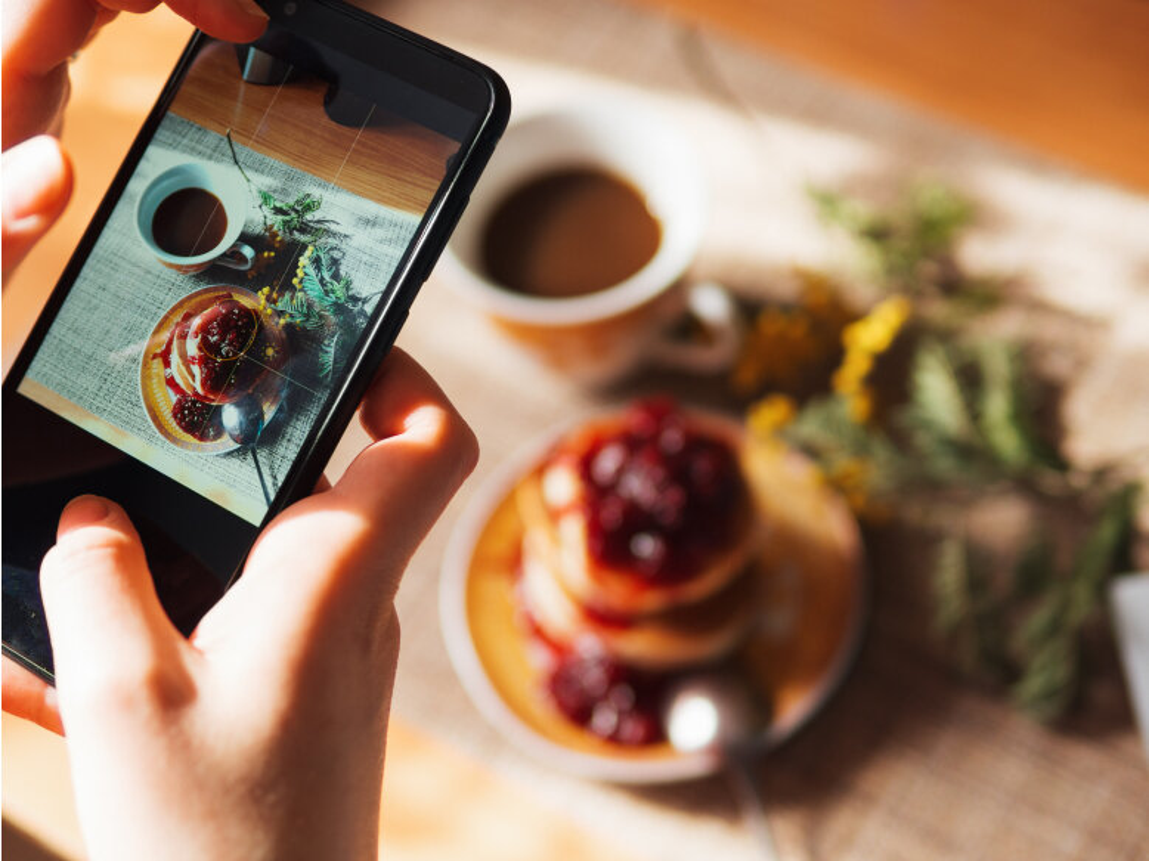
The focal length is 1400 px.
Q: At what distance from the camera does the spot at 917,310 appear?
A: About 60.8 centimetres.
Q: At what distance from the camera does the leafy sprig near 963,455 appear?
A: About 54.3 centimetres.
Q: At what distance from the camera does the spot at 294,327 appear?
A: About 40.2 centimetres.
